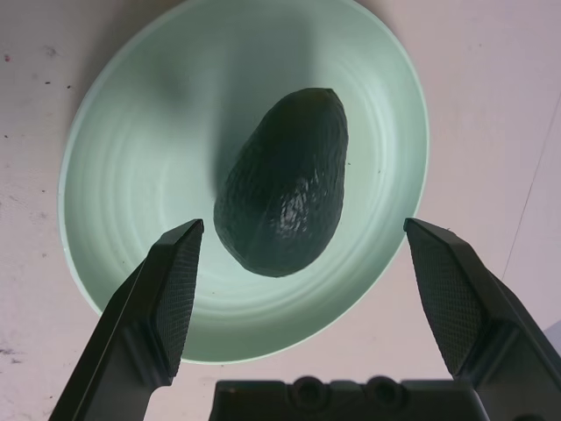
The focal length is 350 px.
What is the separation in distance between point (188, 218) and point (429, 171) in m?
0.174

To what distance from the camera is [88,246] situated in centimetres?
16.1

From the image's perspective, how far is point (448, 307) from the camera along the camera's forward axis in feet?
0.312

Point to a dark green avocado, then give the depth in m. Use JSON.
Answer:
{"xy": [282, 184], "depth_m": 0.121}

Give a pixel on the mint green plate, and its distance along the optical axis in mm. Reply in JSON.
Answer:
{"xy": [132, 202], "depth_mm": 170}

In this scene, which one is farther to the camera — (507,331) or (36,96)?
(36,96)

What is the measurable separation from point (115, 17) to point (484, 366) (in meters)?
0.171

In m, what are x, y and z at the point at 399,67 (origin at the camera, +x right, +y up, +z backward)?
(0.067, 0.078, -0.186)

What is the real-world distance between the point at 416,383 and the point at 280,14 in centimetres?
15.5

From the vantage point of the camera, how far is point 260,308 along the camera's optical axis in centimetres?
23.2

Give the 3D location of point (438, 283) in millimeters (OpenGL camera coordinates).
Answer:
(48, -22, -101)

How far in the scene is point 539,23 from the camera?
0.760 feet

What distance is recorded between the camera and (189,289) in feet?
0.365

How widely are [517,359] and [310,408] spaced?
0.048 metres

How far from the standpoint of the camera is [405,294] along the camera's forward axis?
29.9 cm

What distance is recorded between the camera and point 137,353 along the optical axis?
0.081 meters

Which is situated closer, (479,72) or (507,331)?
(507,331)

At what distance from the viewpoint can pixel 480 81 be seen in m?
0.233

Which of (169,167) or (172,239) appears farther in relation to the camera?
(169,167)
